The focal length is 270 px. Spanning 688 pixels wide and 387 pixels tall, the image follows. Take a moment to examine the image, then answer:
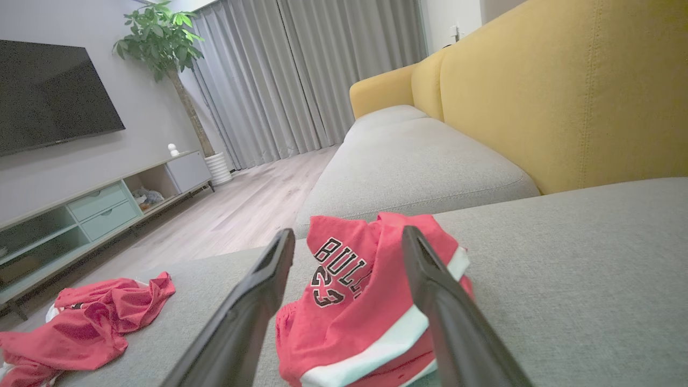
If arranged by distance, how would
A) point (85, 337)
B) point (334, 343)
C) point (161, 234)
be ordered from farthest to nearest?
1. point (161, 234)
2. point (85, 337)
3. point (334, 343)

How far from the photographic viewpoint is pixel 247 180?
312.1 cm

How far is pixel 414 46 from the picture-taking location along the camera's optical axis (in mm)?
3132

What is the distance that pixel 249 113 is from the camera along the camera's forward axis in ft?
12.019

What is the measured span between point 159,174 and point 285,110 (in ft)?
5.903

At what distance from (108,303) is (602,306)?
0.534m

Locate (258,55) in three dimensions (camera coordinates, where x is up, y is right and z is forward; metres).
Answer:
(2.043, -1.100, 3.342)

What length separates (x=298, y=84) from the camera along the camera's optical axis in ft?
11.288

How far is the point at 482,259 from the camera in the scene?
27.2cm

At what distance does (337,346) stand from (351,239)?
7.2 centimetres

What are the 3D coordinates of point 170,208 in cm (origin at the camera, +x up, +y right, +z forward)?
(7.8, -191.1, 288.1)

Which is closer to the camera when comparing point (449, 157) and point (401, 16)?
point (449, 157)

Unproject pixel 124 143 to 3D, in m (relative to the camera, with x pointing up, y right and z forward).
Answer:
(0.676, -2.054, 2.425)

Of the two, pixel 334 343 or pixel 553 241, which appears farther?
pixel 553 241

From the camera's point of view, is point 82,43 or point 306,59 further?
point 306,59

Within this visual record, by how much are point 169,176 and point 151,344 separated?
2.634 metres

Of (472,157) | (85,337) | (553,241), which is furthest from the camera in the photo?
(472,157)

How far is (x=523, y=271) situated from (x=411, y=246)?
8.18 inches

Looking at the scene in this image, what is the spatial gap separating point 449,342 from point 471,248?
255 mm

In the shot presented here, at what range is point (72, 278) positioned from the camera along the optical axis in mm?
1754

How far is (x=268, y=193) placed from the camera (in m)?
2.330

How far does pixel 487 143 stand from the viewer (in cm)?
82.2

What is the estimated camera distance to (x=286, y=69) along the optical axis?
3.379 meters
